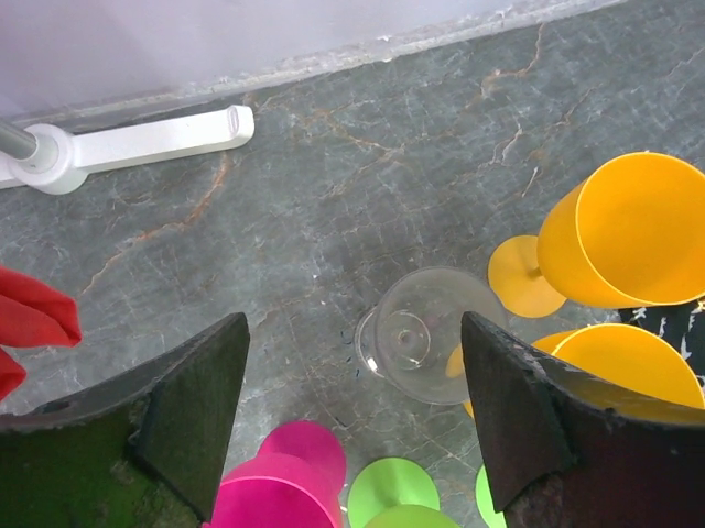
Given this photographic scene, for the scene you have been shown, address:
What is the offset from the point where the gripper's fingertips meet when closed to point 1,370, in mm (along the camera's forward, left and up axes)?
(29, 147, -26)

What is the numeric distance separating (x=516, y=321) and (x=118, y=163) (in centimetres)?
38.1

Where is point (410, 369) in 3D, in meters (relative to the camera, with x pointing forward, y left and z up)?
(0.167, -0.020, -0.041)

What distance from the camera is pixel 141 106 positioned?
0.395 metres

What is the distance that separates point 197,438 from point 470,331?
8.2cm

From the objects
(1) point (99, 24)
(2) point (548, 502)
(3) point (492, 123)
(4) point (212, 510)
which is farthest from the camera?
(3) point (492, 123)

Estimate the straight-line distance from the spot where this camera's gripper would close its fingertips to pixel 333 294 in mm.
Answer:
230

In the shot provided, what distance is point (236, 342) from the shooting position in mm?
134

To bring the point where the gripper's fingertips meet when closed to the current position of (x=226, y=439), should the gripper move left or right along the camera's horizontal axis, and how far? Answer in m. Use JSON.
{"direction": "left", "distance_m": 0.036}

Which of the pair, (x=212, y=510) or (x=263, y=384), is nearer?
(x=212, y=510)

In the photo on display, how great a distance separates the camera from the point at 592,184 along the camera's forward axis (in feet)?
0.798

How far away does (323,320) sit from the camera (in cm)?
37.3

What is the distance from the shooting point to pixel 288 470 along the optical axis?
0.211 meters

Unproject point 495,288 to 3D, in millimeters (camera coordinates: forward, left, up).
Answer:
(378, -120, -22)

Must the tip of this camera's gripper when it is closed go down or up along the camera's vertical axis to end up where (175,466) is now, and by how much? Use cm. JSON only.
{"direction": "down", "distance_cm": 2.4}

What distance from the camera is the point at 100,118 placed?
39.4 cm

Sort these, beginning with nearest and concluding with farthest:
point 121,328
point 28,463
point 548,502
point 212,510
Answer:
point 28,463 < point 548,502 < point 212,510 < point 121,328

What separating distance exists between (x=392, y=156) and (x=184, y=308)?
232 millimetres

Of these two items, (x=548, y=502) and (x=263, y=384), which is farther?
(x=263, y=384)

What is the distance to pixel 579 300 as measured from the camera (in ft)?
0.852

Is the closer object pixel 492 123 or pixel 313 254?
pixel 313 254

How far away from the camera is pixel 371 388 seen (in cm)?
36.3

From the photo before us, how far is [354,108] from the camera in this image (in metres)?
0.411

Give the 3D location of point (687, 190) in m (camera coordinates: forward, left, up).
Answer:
(0.234, -0.181, 0.040)

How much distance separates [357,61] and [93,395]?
40.4cm

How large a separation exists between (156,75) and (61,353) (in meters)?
0.255

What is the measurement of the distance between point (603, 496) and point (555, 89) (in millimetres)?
437
